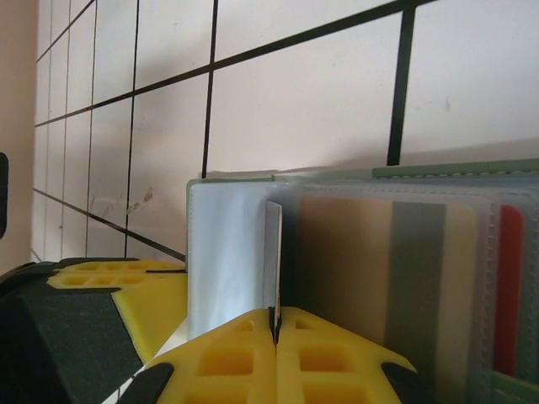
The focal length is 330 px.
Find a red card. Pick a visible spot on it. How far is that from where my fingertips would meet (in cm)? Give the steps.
Where the fingertips would meet: at (276, 328), depth ≈ 9.3 cm
Red card: at (509, 286), depth ≈ 6.4 cm
Forward = object depth - fingertip depth = 6.4 - 9.3 = -2.9 cm
Right of the fingertips ≈ 4.5 cm
Down from the fingertips ≈ -1.9 cm
Straight-line distance = sqrt(forward^2 + right^2 + down^2) = sqrt((-2.9)^2 + 4.5^2 + (-1.9)^2) = 5.7 cm
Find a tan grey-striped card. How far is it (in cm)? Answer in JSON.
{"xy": [379, 278], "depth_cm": 8.4}
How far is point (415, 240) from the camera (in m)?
0.076
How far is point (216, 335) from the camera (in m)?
0.075
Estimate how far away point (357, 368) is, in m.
0.062
